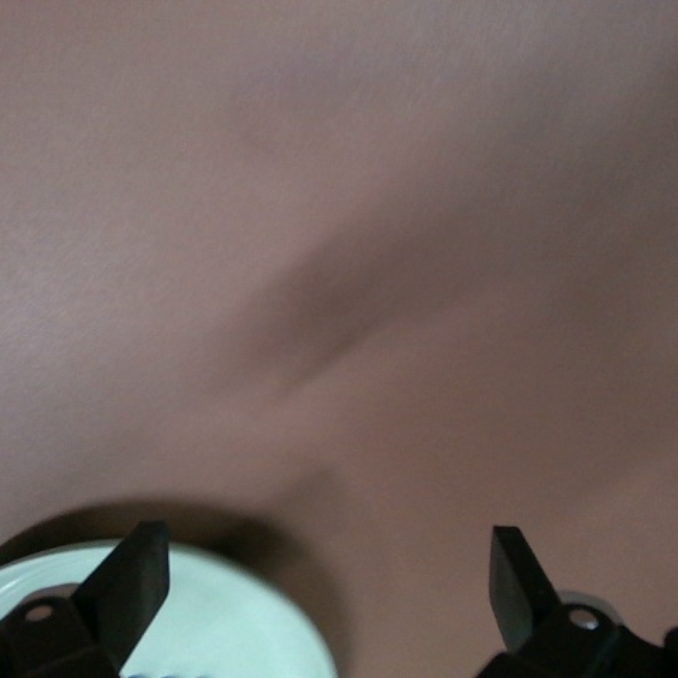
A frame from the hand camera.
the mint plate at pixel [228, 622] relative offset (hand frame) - 5.7cm to the left, then 8.2cm down, then 9.5cm forward
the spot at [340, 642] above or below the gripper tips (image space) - below
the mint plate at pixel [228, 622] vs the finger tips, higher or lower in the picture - lower
